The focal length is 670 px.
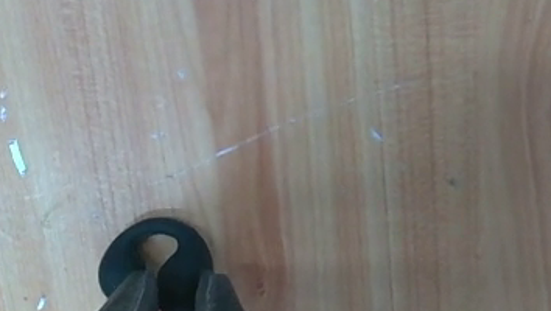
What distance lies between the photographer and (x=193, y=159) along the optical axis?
15.3cm

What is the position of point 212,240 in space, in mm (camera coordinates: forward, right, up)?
(157, -15, -20)

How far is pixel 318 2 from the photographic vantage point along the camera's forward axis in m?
0.145

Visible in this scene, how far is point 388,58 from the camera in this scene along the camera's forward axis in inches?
5.79

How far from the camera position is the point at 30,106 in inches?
5.97

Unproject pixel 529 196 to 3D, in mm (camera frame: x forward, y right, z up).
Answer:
(152, 55, -9)

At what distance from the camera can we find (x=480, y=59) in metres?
0.146

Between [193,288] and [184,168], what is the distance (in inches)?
1.11

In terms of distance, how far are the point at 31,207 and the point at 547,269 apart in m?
0.121

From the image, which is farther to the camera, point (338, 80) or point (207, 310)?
point (338, 80)

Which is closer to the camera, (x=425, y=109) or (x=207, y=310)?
(x=207, y=310)

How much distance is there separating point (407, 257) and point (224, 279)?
0.046m

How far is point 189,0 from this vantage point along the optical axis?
0.146m

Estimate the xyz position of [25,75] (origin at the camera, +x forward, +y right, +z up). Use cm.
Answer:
(15.0, -5.8, 1.9)

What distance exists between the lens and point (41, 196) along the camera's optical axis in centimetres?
15.6

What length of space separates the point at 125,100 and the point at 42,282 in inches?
2.04

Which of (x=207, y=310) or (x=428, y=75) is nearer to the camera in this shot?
(x=207, y=310)

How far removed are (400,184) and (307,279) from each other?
0.031 metres

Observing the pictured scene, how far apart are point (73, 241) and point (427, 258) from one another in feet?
0.275

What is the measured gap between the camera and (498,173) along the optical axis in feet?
0.497

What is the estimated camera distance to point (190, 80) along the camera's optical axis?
149mm
